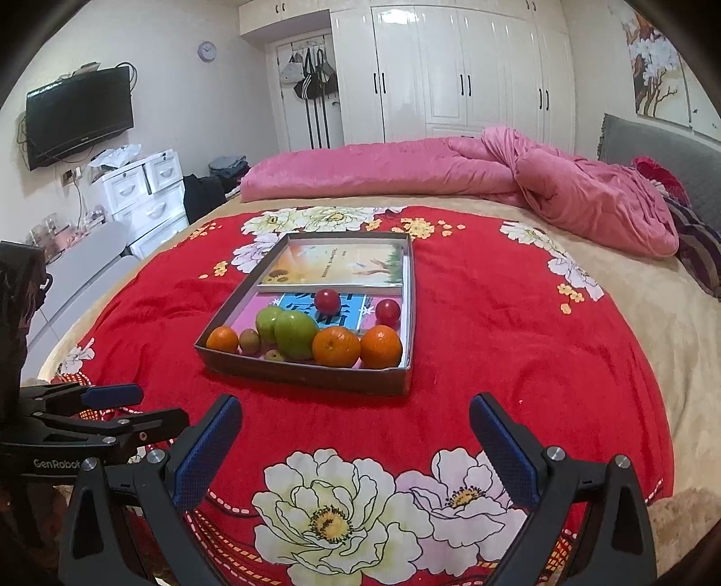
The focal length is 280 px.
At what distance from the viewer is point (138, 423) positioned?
0.10 metres

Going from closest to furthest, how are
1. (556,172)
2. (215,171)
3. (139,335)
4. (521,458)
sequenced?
(521,458)
(139,335)
(556,172)
(215,171)

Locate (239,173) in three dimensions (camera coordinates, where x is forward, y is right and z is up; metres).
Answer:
(1.893, -0.964, 1.154)

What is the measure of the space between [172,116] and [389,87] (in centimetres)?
190.0

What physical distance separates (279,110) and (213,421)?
376.3 centimetres

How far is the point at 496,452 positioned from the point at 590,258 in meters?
0.58

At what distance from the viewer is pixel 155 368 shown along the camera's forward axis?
0.892 feet

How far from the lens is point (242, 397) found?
246 millimetres

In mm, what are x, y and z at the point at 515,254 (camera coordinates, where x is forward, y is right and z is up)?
(398, 261, 100)

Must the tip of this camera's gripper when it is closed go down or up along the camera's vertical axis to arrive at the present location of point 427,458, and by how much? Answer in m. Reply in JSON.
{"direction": "down", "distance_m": 0.072}

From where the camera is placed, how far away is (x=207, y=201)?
1461 millimetres

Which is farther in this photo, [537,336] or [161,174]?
[161,174]

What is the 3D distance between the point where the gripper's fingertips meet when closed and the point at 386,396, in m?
0.12

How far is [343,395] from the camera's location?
0.802ft

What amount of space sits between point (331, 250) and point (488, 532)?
0.43 m

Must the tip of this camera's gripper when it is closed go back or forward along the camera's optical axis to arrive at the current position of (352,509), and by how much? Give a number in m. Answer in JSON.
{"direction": "forward", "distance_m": 0.033}

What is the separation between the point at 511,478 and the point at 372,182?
0.81 metres

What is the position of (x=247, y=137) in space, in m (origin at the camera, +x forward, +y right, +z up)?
(2.329, -1.173, 1.891)

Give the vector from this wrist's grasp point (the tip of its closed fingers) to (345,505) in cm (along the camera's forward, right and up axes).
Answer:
(3.6, -1.0, -10.1)

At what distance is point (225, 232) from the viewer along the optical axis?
0.58m

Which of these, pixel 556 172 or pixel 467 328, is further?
pixel 556 172

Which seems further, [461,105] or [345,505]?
[461,105]

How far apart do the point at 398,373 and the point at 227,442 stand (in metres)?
0.16

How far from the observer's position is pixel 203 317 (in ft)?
1.19

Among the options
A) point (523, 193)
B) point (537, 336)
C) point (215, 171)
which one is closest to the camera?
point (537, 336)

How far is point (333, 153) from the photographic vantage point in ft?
2.84

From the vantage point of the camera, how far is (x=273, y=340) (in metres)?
0.28
